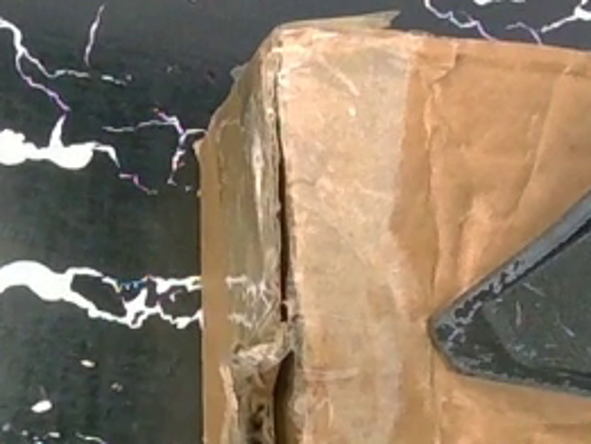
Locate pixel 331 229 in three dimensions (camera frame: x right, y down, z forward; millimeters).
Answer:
(6, 2, 165)

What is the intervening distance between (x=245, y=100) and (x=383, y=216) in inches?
1.47

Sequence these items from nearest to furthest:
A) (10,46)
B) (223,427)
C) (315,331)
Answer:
(315,331), (223,427), (10,46)

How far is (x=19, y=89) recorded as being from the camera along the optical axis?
22.6 centimetres

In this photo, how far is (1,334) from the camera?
211 millimetres

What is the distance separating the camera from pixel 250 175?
0.585 feet

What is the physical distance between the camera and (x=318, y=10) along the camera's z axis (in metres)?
0.26

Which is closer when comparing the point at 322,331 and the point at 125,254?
the point at 322,331

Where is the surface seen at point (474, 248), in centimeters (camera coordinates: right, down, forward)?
(3.5, 0.5, 17.7)

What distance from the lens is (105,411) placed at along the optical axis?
0.21m

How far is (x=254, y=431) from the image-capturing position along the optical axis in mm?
165

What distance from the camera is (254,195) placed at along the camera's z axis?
0.18m

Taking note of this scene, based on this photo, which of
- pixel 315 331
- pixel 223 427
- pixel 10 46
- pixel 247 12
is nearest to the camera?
pixel 315 331

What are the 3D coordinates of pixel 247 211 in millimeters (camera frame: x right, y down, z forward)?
(-10, -2, 180)

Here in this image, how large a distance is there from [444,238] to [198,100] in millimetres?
92

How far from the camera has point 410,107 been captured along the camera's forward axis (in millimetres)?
175

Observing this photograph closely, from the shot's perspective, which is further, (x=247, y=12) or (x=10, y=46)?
(x=247, y=12)

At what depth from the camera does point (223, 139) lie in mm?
207

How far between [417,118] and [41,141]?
10.0 centimetres

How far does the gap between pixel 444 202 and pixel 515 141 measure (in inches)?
0.78

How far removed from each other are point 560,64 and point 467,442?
7.8 centimetres

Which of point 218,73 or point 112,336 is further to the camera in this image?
point 218,73
